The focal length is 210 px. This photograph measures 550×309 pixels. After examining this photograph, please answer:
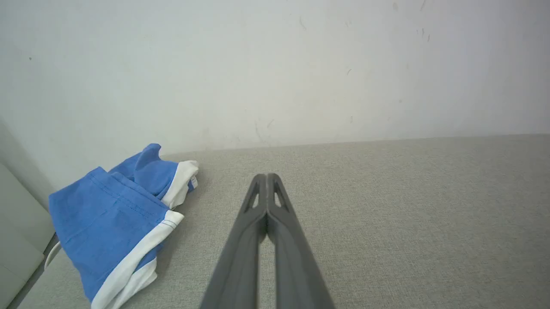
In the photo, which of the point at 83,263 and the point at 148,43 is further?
the point at 148,43

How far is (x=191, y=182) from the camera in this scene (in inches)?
13.25

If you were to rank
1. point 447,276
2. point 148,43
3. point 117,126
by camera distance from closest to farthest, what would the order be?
point 447,276 → point 148,43 → point 117,126

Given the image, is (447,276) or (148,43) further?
(148,43)

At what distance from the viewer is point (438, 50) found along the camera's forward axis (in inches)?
19.36

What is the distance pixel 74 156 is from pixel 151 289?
640mm

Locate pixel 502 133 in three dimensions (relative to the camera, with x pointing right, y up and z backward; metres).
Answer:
(0.718, 0.052, -0.625)

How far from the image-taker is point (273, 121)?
0.587 m

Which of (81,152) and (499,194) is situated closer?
(499,194)

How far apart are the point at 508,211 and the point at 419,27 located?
1.351ft

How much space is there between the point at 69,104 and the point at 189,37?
376 mm

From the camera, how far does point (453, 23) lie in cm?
45.9

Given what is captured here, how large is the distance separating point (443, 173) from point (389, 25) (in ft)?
1.118

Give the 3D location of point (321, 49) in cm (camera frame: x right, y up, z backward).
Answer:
(11.1, 23.2, -48.7)

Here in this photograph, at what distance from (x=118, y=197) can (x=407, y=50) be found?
0.633 m

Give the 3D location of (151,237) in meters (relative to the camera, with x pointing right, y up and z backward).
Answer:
(-0.133, -0.097, -0.230)

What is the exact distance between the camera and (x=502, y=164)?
13.91 inches

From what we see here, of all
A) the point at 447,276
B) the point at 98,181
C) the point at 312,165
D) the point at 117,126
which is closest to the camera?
the point at 447,276

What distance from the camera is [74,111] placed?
548mm

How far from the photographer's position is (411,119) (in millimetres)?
594

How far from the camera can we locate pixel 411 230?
0.248 m

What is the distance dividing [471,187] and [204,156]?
46.0 centimetres

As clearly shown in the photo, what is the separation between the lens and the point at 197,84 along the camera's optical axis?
0.523 meters
